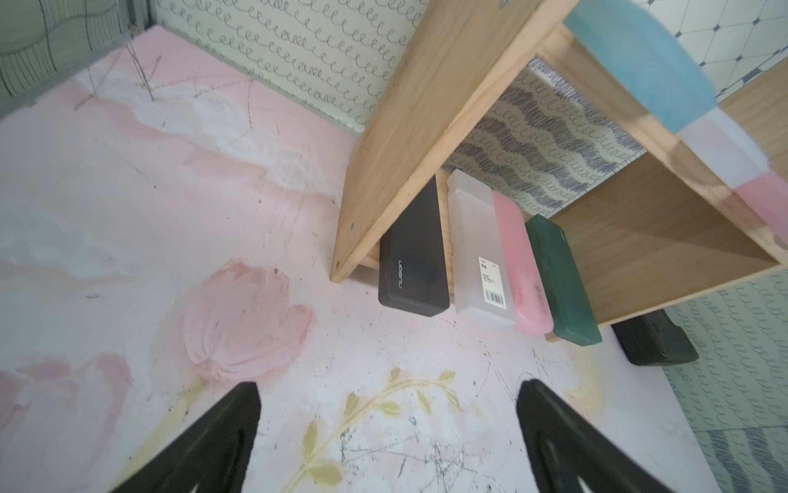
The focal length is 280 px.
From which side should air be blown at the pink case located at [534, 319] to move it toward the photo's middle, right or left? right
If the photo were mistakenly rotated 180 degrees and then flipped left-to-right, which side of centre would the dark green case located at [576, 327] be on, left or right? right
